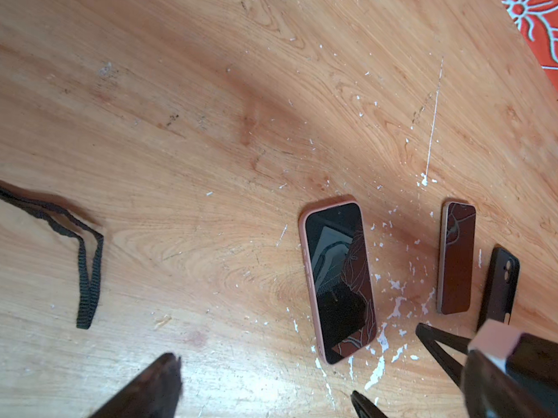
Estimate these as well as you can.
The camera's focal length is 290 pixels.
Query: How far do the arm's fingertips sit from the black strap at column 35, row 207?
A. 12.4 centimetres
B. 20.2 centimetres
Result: B. 20.2 centimetres
